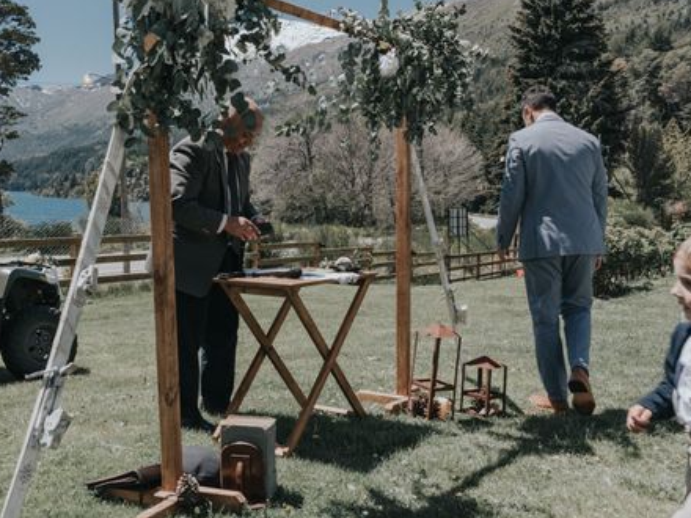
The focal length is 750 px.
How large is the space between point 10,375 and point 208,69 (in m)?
4.82

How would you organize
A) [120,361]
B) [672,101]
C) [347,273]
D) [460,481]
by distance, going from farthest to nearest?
[672,101]
[120,361]
[347,273]
[460,481]

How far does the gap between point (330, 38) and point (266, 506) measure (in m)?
3.30

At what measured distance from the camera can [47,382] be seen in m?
2.81

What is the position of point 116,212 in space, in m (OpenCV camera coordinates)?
(-6.71, -1.36, 21.88)

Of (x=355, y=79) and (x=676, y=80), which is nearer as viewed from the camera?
(x=355, y=79)

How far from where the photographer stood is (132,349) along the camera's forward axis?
7999 mm

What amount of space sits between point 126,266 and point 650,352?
11.2 m

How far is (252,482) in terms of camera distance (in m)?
3.45

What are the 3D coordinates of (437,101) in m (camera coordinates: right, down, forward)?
(0.63, -1.08, 5.10)

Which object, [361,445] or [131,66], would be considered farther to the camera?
[361,445]

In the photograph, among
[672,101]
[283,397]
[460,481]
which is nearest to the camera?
[460,481]

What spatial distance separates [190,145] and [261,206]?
120ft

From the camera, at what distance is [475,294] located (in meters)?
15.0

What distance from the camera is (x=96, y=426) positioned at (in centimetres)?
470

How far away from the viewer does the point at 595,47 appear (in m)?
37.6

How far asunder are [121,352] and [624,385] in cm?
485

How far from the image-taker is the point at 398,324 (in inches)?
206

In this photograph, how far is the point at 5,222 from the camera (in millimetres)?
17623

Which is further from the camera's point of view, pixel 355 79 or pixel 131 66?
pixel 355 79

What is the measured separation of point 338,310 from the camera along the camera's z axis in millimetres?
12948

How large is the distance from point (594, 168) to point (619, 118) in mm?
36193

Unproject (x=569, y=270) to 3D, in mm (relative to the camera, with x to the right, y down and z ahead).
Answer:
(1451, 73, 4935)
